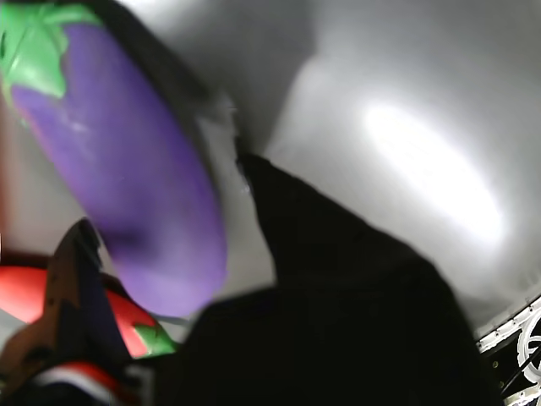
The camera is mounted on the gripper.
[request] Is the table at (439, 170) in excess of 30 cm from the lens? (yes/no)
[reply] No
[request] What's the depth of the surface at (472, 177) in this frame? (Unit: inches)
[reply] 5.6 in
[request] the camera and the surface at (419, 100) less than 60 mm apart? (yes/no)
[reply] No
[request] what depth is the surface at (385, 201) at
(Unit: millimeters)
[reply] 147 mm
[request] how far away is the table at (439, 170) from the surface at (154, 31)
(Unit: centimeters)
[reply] 12.0 cm
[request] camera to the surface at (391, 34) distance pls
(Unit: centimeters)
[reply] 9.6 cm
